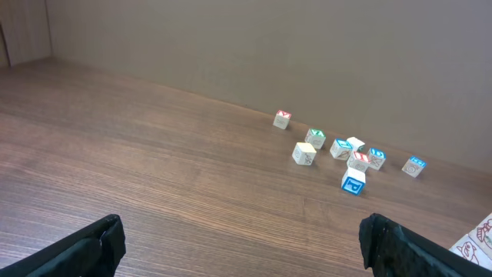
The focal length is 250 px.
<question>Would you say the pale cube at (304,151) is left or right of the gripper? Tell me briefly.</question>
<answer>Right for the pale cube at (304,151).</answer>
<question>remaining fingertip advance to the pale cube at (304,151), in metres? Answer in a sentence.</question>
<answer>That'd be 0.328 m.</answer>
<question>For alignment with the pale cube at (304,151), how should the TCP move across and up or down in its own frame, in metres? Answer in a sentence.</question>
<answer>Go 0.104 m to the right and 0.147 m down.</answer>
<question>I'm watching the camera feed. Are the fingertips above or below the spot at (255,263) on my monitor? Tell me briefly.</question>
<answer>The fingertips appear above the spot at (255,263) in the image.</answer>
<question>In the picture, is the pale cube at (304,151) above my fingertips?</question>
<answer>Yes.</answer>
